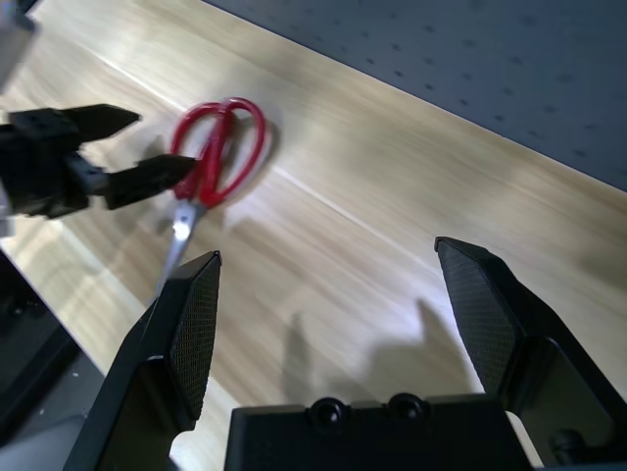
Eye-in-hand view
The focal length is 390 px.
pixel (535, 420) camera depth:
83mm
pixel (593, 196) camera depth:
223mm
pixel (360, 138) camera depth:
275mm
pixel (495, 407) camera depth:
63mm
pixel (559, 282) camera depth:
218mm
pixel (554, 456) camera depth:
76mm
